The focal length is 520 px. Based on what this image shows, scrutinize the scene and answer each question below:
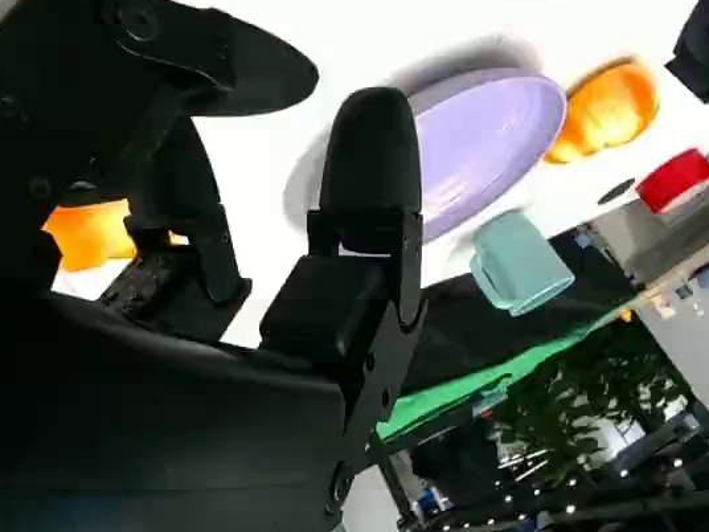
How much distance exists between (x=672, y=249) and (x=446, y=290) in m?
1.547

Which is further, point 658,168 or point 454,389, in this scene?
point 454,389

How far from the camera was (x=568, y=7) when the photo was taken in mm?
293

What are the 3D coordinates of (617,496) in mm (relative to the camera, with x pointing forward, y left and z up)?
(3438, -1752, -1545)

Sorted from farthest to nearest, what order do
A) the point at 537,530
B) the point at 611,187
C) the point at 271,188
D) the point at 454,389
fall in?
1. the point at 537,530
2. the point at 454,389
3. the point at 611,187
4. the point at 271,188

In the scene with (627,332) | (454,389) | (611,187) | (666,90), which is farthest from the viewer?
(627,332)

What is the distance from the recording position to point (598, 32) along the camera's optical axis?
0.331 metres

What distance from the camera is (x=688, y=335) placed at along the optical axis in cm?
247.6

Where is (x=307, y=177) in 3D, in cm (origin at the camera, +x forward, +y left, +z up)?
(30.9, 2.8, 5.2)

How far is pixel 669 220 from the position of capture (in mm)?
2041

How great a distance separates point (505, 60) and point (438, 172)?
100 millimetres

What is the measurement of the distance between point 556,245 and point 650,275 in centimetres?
122.2

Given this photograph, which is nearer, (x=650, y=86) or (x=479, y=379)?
(x=650, y=86)

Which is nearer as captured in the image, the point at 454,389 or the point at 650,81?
the point at 650,81

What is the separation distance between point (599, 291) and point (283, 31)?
1.104 metres

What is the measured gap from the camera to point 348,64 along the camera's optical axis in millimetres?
244

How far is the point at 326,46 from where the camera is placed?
0.229m

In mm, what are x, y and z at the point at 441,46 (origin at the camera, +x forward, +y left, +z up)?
(267, -45, 114)

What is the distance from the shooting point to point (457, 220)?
0.439 m

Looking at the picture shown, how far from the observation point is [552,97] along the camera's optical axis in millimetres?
332

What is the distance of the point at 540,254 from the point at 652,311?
247.7 cm

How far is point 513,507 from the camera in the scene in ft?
12.166

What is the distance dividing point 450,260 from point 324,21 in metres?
0.423
